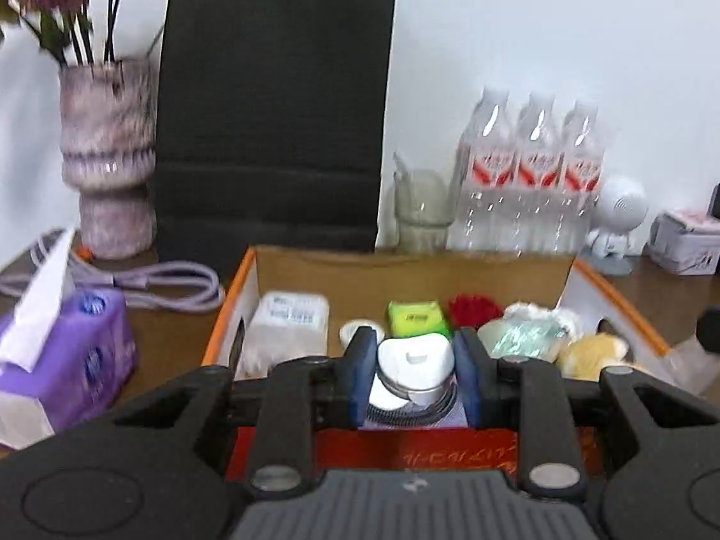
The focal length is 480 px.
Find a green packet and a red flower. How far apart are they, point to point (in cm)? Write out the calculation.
Green packet: pixel (415, 318), depth: about 43.6 cm
Red flower: pixel (474, 308), depth: about 44.1 cm
Offset in the image plane: about 5.6 cm
Depth offset = 44.1 - 43.6 = 0.5 cm
Distance = sqrt(offset in the image plane^2 + depth offset^2) = sqrt(5.6^2 + 0.5^2) = 5.6 cm
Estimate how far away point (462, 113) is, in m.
0.610
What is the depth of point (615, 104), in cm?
62.5
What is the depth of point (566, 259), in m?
0.481
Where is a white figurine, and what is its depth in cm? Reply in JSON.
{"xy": [617, 216], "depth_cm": 61.2}
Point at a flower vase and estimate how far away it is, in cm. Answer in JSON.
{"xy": [108, 159], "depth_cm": 45.7}
